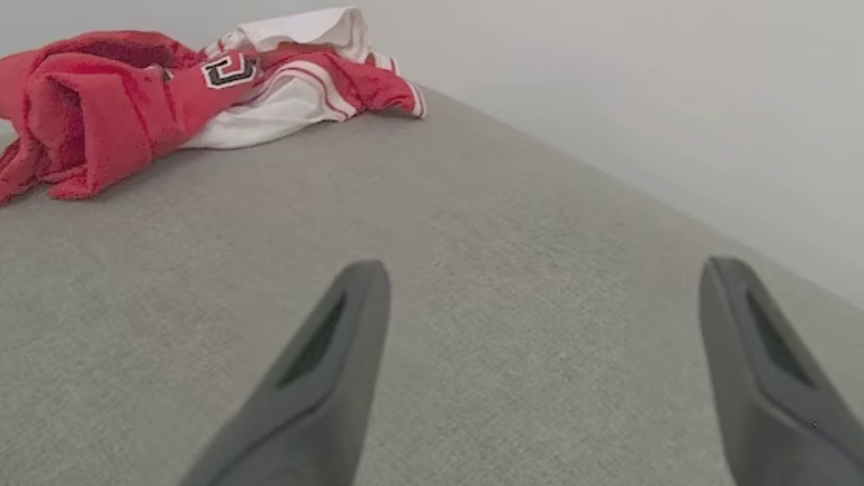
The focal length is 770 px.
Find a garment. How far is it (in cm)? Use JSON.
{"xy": [107, 99], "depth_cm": 43.8}
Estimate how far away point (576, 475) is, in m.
0.302
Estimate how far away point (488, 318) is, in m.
0.380
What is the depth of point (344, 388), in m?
0.088
